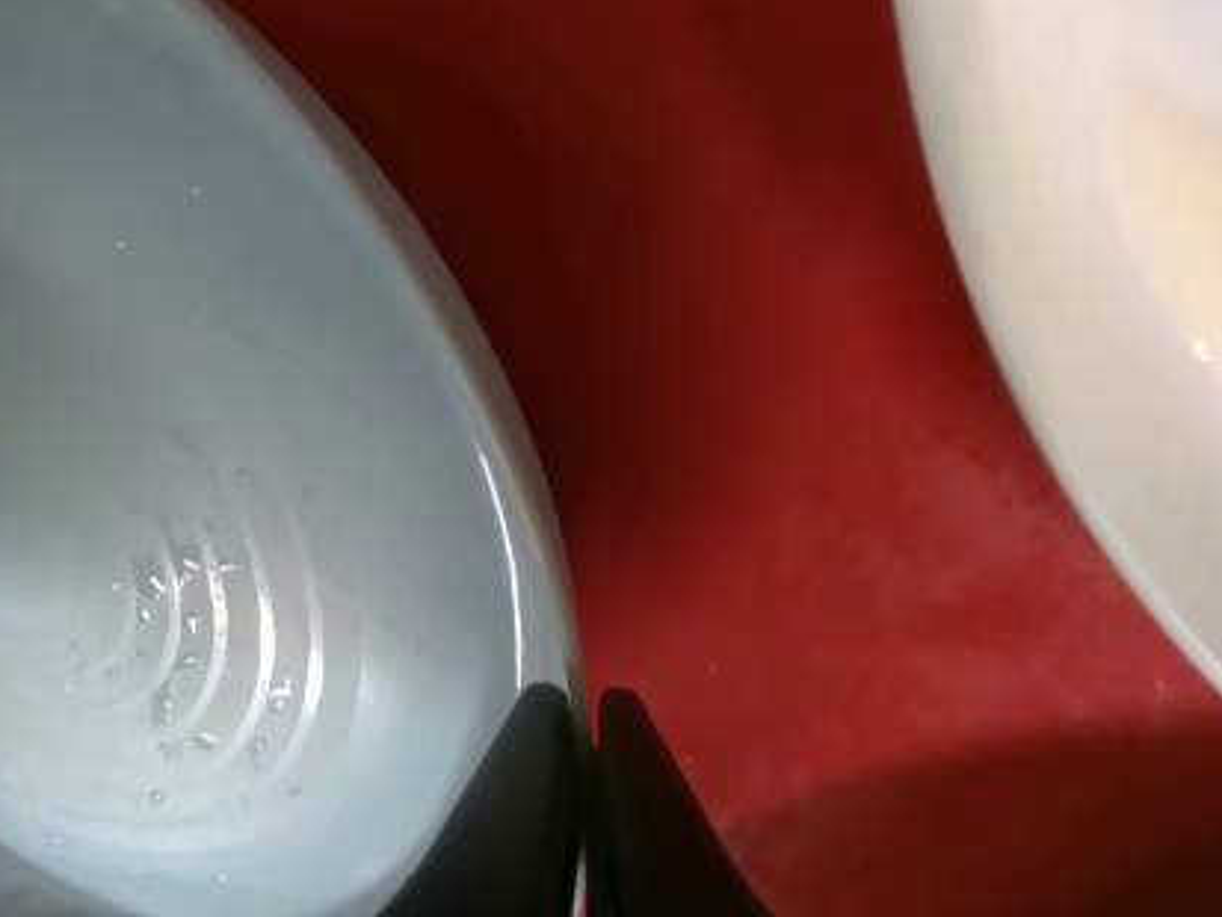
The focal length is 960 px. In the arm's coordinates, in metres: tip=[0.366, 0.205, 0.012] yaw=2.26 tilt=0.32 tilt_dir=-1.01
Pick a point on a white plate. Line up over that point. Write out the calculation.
White plate: at (1220, 28)
Where the gripper would land: (623, 631)
Offset right in the picture ≈ 0.044 m
Offset up in the picture ≈ 0.066 m
Picture right, in the arm's axes = (cos(yaw), sin(yaw)) = (cos(2.26), sin(2.26)) = (-0.636, 0.772)
Picture up, in the arm's axes = (-sin(yaw), cos(yaw)) = (-0.772, -0.636)
Move = offset right × picture right + offset up × picture up = 0.044 × (-0.636, 0.772) + 0.066 × (-0.772, -0.636) = (-0.079, -0.008) m
New position = tip + move = (0.366, 0.205) + (-0.079, -0.008) = (0.287, 0.197) m
Distance to move = √((-0.079)² + (-0.008)²) = 0.079 m
Already lined up (within 0.02 m)? 0.079 ≥ 0.02, so no
